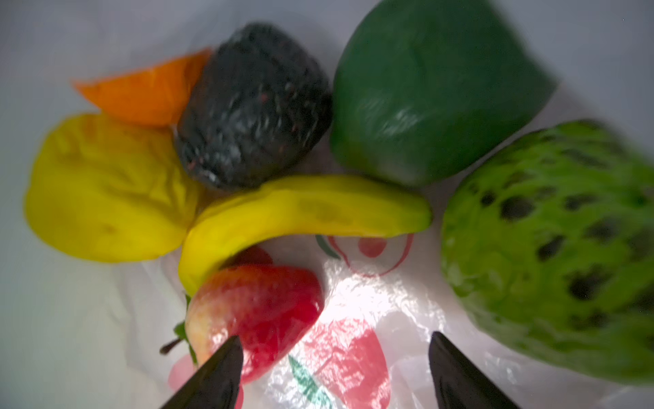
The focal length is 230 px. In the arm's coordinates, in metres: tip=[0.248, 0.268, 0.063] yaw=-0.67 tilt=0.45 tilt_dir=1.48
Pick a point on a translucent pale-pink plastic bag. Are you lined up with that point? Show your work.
Translucent pale-pink plastic bag: pixel (353, 293)
Spot straight below the gripper: (350, 289)
Gap right in the picture ≈ 0.002 m
Gap up in the picture ≈ -0.002 m
Picture right, in the arm's axes = (cos(yaw), sin(yaw)) = (cos(-0.67), sin(-0.67)) = (0.784, -0.621)
Picture up, in the arm's axes = (-sin(yaw), cos(yaw)) = (0.621, 0.784)
Move = gap right × picture right + gap up × picture up = 0.002 × (0.784, -0.621) + (-0.002) × (0.621, 0.784) = (0.000, -0.003) m
Target = tip + move = (0.248, 0.268) + (0.000, -0.003) = (0.248, 0.265) m
Length of the move = √(0.000² + (-0.003)²) = 0.003 m
Lined up (within 0.02 m)? 0.003 < 0.02, so yes
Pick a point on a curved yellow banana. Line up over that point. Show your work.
Curved yellow banana: pixel (300, 212)
Spot straight below the gripper: (350, 289)
Gap right in the picture ≈ -0.016 m
Gap up in the picture ≈ 0.048 m
Picture right, in the arm's axes = (cos(yaw), sin(yaw)) = (cos(-0.67), sin(-0.67)) = (0.784, -0.621)
Picture up, in the arm's axes = (-sin(yaw), cos(yaw)) = (0.621, 0.784)
Move = gap right × picture right + gap up × picture up = -0.016 × (0.784, -0.621) + 0.048 × (0.621, 0.784) = (0.017, 0.048) m
Target = tip + move = (0.248, 0.268) + (0.017, 0.048) = (0.265, 0.316) m
Length of the move = √(0.017² + 0.048²) = 0.051 m
Lined up before the move (within 0.02 m)? 0.051 ≥ 0.02, so no
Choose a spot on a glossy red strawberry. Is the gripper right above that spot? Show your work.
Glossy red strawberry: pixel (258, 304)
Spot straight below the gripper: (350, 289)
Gap right in the picture ≈ -0.039 m
Gap up in the picture ≈ 0.005 m (as if seen from straight overhead; perspective puts the point's pixel below the landing spot)
Picture right, in the arm's axes = (cos(yaw), sin(yaw)) = (cos(-0.67), sin(-0.67)) = (0.784, -0.621)
Picture up, in the arm's axes = (-sin(yaw), cos(yaw)) = (0.621, 0.784)
Move = gap right × picture right + gap up × picture up = -0.039 × (0.784, -0.621) + 0.005 × (0.621, 0.784) = (-0.027, 0.028) m
Target = tip + move = (0.248, 0.268) + (-0.027, 0.028) = (0.221, 0.296) m
Length of the move = √((-0.027)² + 0.028²) = 0.039 m
Lined up (within 0.02 m)? 0.039 ≥ 0.02, so no
